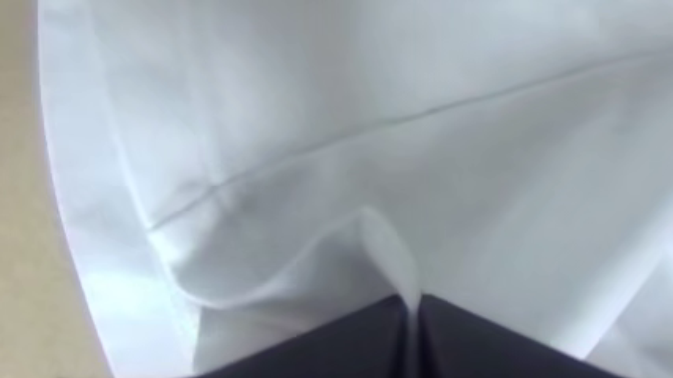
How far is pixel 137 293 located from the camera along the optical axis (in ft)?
0.433

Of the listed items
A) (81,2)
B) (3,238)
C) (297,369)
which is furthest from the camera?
(81,2)

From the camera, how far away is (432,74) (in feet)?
0.630

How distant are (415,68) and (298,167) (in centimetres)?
6.0

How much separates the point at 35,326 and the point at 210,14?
4.10 inches

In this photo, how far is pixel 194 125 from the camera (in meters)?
0.152

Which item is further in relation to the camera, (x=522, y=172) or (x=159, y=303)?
(x=522, y=172)

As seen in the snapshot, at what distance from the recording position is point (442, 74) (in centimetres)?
19.4

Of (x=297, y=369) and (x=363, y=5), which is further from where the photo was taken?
(x=363, y=5)

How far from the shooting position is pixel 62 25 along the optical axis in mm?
135

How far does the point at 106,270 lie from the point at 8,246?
0.087ft

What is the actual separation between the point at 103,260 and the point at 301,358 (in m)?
0.080

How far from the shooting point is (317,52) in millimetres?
175

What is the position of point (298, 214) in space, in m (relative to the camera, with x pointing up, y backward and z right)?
(-0.007, -0.156, -0.011)

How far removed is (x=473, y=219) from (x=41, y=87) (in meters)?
0.138

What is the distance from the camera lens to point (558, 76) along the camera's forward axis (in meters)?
0.220

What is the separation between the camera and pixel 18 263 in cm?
11.6

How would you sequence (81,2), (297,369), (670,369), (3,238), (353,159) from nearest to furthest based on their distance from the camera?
(297,369)
(3,238)
(81,2)
(353,159)
(670,369)

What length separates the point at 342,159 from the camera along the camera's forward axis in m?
0.169

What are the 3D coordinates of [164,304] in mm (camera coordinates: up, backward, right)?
(-30, -135, -45)

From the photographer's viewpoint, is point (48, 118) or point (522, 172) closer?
point (48, 118)

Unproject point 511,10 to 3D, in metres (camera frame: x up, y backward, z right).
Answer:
(0.076, -0.213, 0.073)

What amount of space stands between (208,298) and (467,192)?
3.63 inches
